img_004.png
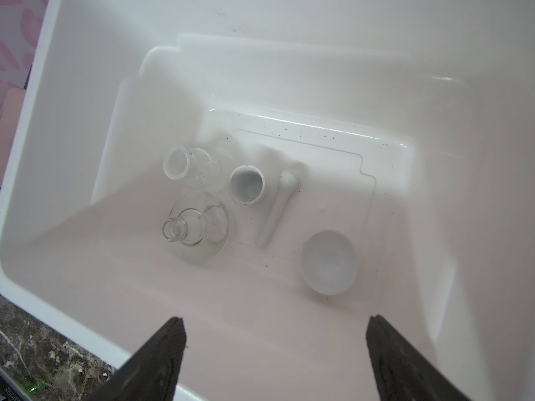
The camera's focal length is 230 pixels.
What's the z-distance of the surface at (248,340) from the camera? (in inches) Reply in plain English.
That's 6.5 inches.
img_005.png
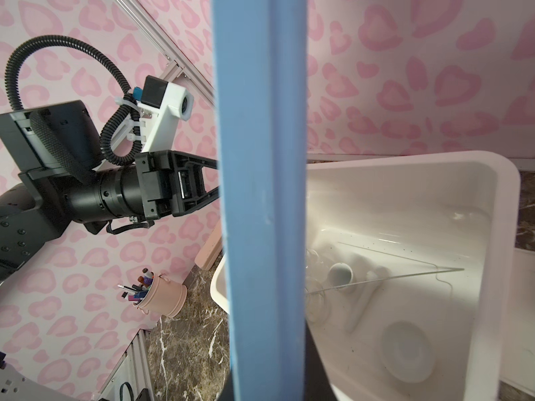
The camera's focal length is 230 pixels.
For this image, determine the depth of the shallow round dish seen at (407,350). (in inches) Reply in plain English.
The camera is 10.7 inches from the shallow round dish seen at (407,350).
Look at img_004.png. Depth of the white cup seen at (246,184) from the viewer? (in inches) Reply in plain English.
It's roughly 10.4 inches from the lens.
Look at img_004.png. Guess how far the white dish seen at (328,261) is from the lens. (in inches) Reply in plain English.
I'd estimate 9.5 inches.
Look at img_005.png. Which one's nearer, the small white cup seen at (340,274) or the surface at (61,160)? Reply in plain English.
Looks like the surface at (61,160).
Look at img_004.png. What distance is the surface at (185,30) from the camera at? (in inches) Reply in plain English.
I'd say 7.5 inches.
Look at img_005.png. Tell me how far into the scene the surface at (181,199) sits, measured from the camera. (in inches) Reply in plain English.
It's about 9.7 inches away.
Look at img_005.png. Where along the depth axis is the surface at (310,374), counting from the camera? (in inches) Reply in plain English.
Roughly 2.4 inches from the viewpoint.
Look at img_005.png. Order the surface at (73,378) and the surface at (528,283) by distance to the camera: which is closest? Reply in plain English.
The surface at (528,283), by the look of it.
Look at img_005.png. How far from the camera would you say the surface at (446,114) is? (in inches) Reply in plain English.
Roughly 14.1 inches.
